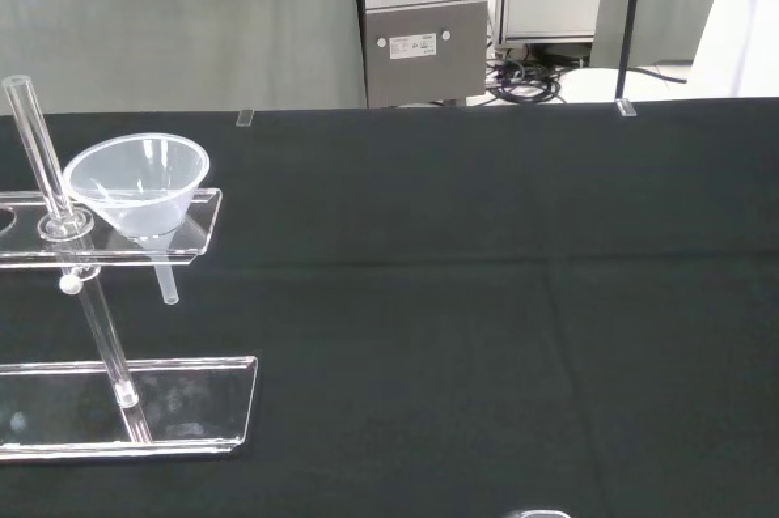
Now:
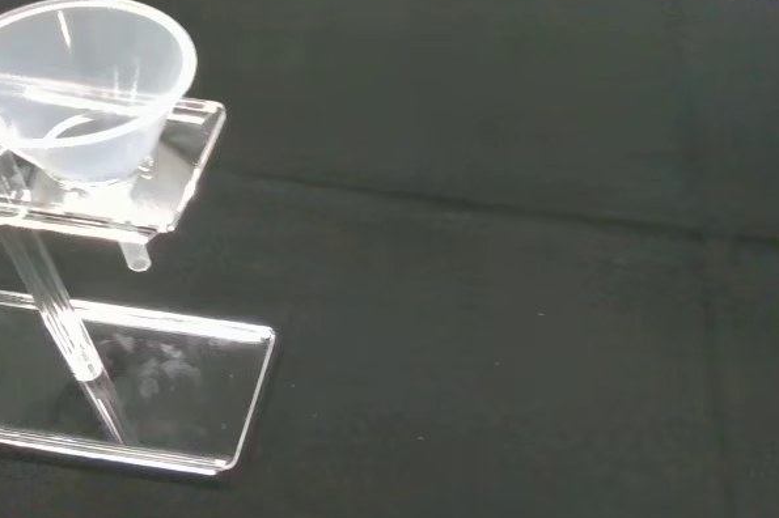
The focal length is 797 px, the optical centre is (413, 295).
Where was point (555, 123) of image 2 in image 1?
[434, 206]
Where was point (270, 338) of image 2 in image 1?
[255, 362]
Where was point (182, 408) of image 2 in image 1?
[199, 415]
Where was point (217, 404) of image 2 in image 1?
[224, 409]
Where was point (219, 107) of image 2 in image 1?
[218, 191]
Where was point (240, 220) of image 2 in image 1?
[217, 295]
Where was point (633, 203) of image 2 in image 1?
[495, 249]
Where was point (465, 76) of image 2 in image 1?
[365, 184]
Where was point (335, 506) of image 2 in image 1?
[318, 457]
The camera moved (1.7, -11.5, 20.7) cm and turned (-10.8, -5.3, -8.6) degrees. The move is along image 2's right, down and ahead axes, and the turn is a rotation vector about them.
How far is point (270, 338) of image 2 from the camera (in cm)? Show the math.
Match in image 1: (255, 362)
Lens distortion: small
Without the rotation = (255, 362) rotated by (10.8, 5.3, 8.6) degrees = (333, 193)
Shift in y = 193 - 338 = -145 px
Pixels from centre = 193 - 295 = -102 px
Depth = (focal length * move down - pixels from centre * move ahead) / shift = (797 * (-11.5) - (-102) * 20.7) / (-145) = (-9165.5 - (-2111.4)) / (-145) = -7054.1 / (-145) = 48.6 cm
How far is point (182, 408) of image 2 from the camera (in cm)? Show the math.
Match in image 1: (199, 415)
Lens distortion: small
Without the rotation = (199, 415) rotated by (10.8, 5.3, 8.6) degrees = (274, 236)
Shift in y = 236 - 408 = -172 px
Pixels from centre = 236 - 295 = -59 px
Depth = (focal length * move down - pixels from centre * move ahead) / shift = (797 * (-11.5) - (-59) * 20.7) / (-172) = (-9165.5 - (-1221.3)) / (-172) = -7944.2 / (-172) = 46.2 cm
